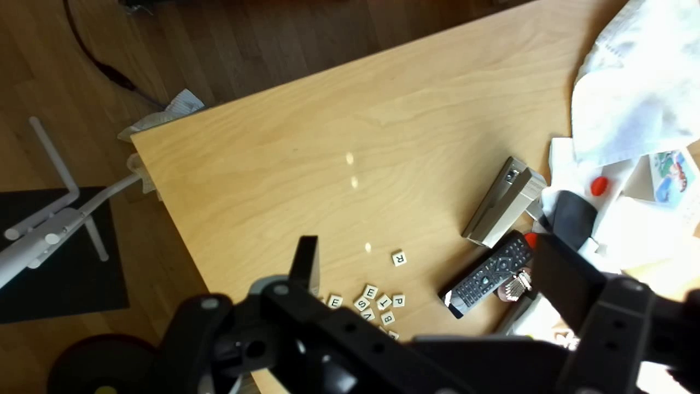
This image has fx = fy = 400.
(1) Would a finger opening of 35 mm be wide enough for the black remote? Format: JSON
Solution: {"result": false}
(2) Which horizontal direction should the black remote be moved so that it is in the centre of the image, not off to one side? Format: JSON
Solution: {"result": "left"}
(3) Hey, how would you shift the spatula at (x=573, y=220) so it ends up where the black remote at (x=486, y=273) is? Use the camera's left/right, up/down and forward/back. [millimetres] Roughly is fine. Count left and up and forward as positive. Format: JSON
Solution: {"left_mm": 165, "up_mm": -78, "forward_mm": -58}
